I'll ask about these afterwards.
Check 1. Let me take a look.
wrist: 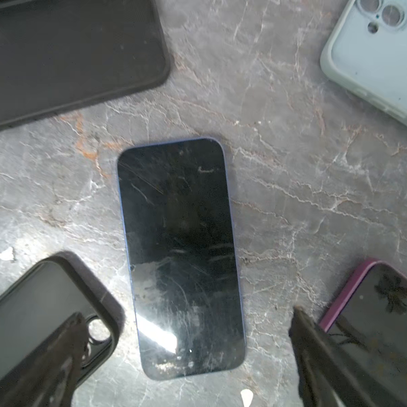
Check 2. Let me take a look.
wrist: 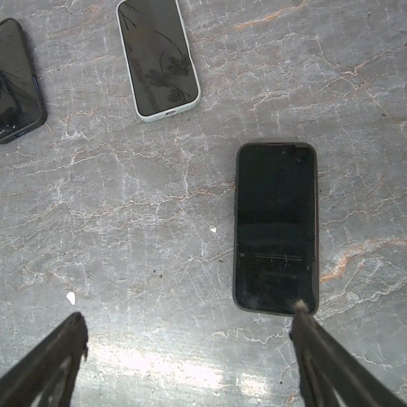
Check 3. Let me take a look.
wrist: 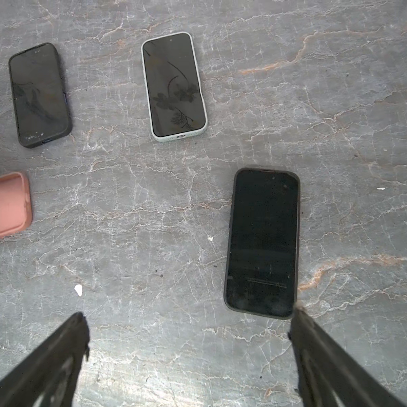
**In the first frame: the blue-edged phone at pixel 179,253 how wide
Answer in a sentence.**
To fit around the blue-edged phone at pixel 179,253, the fingers should spread 0.071 meters.

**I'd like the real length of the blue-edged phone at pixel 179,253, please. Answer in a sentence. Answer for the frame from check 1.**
Tip to tip, the blue-edged phone at pixel 179,253 measures about 0.149 meters.

